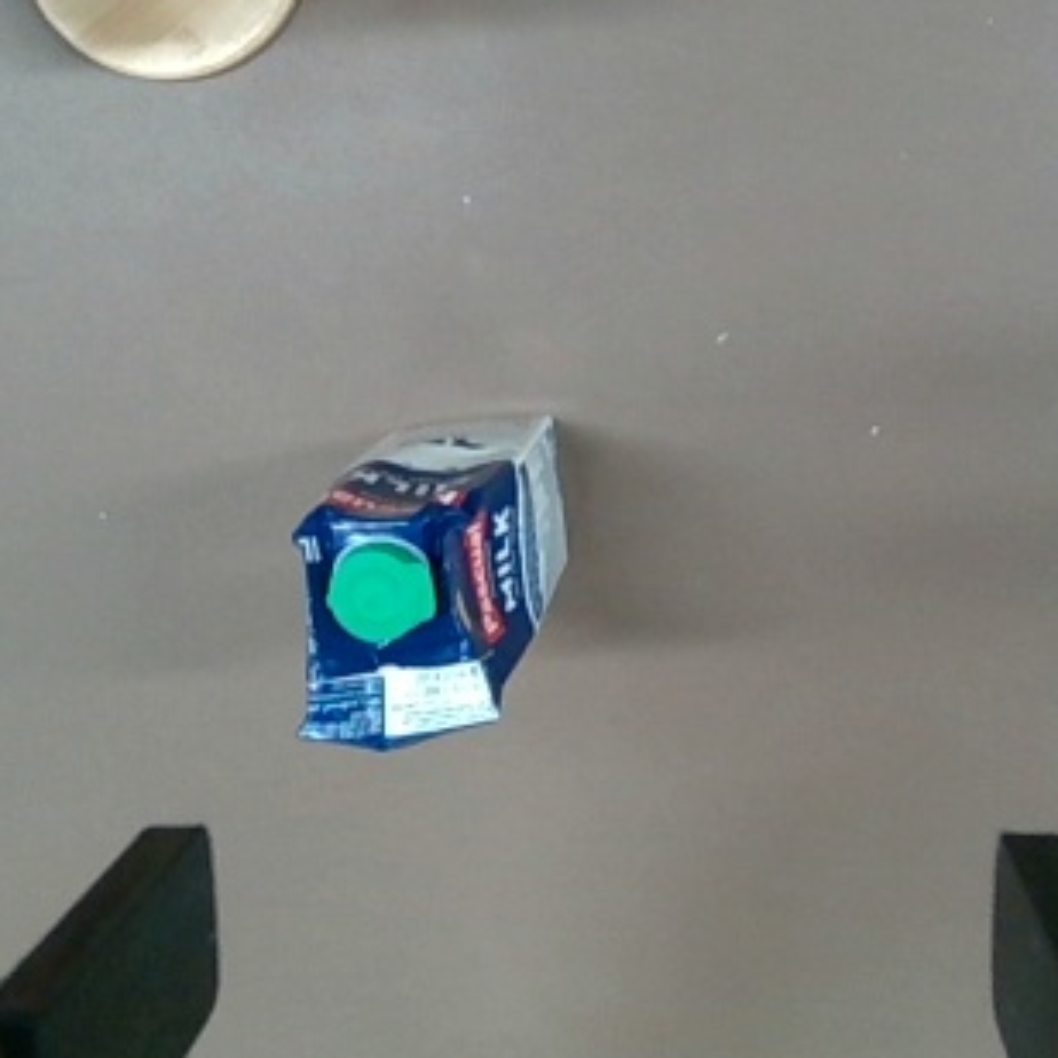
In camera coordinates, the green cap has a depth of 16.8 in.
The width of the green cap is 1.4 in.
